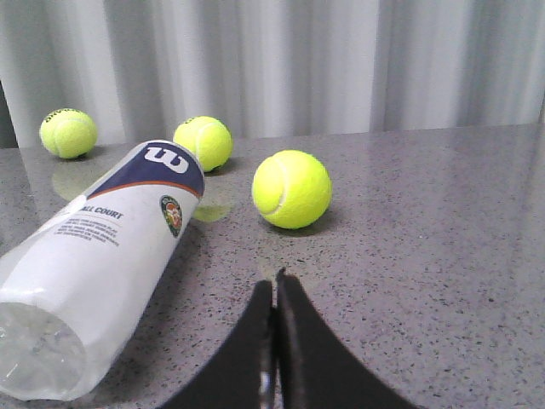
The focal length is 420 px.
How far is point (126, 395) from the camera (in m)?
0.20
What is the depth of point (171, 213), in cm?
27.7
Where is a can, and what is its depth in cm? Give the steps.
Pixel: (94, 273)
Edge pixels: (28, 237), (149, 298)
Apparent span = √((149 - 28)² + (298 - 237)²) = 136 px
Actual span ≈ 6.6 cm
Depth = focal length · actual span / apparent span = 420 · 6.6 / 136 = 20.4 cm
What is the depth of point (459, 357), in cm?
21.2
